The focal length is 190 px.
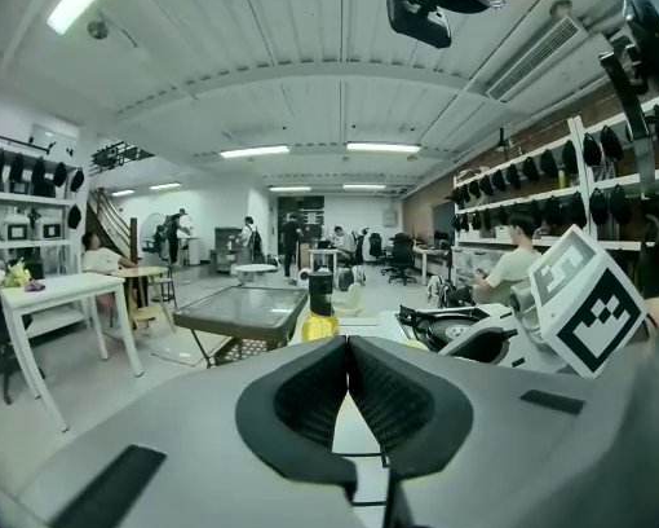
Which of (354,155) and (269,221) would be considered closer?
(354,155)

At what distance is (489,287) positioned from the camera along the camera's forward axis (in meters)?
1.296

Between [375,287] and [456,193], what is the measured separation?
245.0cm

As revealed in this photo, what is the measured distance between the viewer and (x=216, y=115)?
7.717 ft

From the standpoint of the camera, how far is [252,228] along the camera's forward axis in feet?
13.930

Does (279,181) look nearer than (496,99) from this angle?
No

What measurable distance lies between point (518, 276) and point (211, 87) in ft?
11.917

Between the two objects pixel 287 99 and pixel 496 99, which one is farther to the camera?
pixel 287 99

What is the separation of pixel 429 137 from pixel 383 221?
2380mm

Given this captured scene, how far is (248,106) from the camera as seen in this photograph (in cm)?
223.8

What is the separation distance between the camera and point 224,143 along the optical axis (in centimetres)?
329.8

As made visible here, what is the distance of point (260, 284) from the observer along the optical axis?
443.4 cm

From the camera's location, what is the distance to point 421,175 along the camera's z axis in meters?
4.576

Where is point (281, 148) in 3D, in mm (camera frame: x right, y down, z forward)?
(-845, -1924, 2903)

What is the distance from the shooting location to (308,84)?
1864mm

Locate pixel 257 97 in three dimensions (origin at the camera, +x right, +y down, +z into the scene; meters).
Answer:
(-1.037, -2.241, 2.050)

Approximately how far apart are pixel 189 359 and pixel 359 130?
4.030 meters

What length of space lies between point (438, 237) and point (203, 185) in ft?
19.331

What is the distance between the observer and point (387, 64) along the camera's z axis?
1.429m

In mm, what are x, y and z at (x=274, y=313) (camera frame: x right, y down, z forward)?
(-286, 262, 1004)

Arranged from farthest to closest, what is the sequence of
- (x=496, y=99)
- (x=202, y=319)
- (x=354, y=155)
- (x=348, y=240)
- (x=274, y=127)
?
(x=348, y=240) → (x=354, y=155) → (x=274, y=127) → (x=496, y=99) → (x=202, y=319)

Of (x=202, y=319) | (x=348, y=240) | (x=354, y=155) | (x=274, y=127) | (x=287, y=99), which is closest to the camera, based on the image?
(x=202, y=319)

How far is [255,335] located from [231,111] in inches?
126.87
